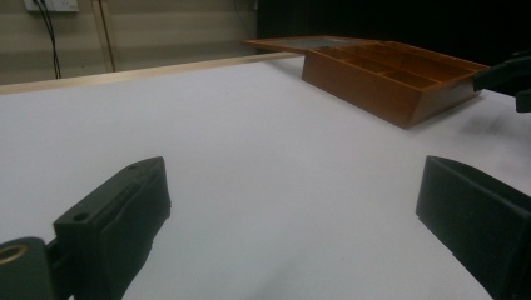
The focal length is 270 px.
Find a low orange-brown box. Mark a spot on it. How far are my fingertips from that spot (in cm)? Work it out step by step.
Where the fingertips would meet: at (288, 168), depth ≈ 11.4 cm
Low orange-brown box: at (381, 88), depth ≈ 34.9 cm
Ahead = object depth - fingertip depth = 34.9 - 11.4 = 23.5 cm
Right of the fingertips ≈ 13.9 cm
Down from the fingertips ≈ -8.8 cm
Total distance = √(ahead² + right² + down²) = √(23.5² + 13.9² + (-8.8)²) = 28.7 cm
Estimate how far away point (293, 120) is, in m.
0.334
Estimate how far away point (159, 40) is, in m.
1.418
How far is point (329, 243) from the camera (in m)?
0.187
